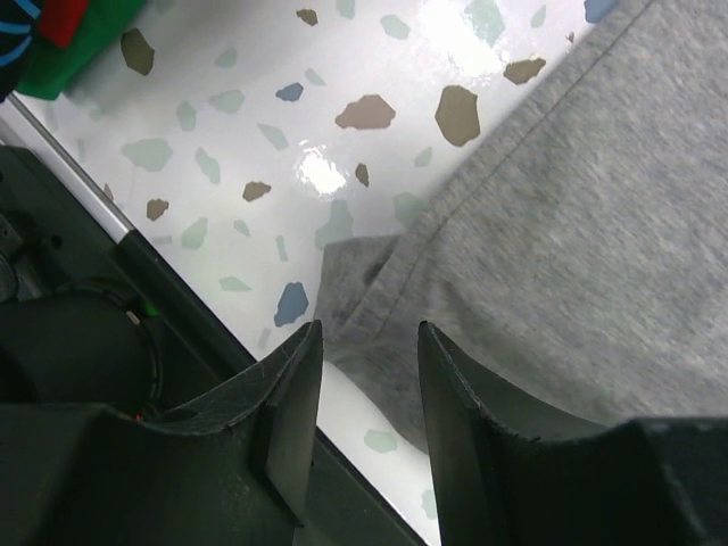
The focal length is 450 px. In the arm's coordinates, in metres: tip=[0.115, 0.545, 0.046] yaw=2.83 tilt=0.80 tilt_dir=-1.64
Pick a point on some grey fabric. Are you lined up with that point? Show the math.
Grey fabric: at (567, 256)
Going straight down, the gripper lands at: (387, 317)
Error right in the image ≈ 0.065 m
Error up in the image ≈ 0.025 m
Image right, in the arm's axes = (cos(yaw), sin(yaw)) = (cos(2.83), sin(2.83)) = (-0.952, 0.307)
Image up, in the arm's axes = (-sin(yaw), cos(yaw)) = (-0.307, -0.952)
Move = error right × image right + error up × image up = 0.065 × (-0.952, 0.307) + 0.025 × (-0.307, -0.952) = (-0.070, -0.004) m
Target = tip + move = (0.115, 0.545) + (-0.070, -0.004) = (0.045, 0.541) m
Distance to move = √((-0.070)² + (-0.004)²) = 0.070 m
Lined up (within 0.02 m)? 0.070 ≥ 0.02, so no
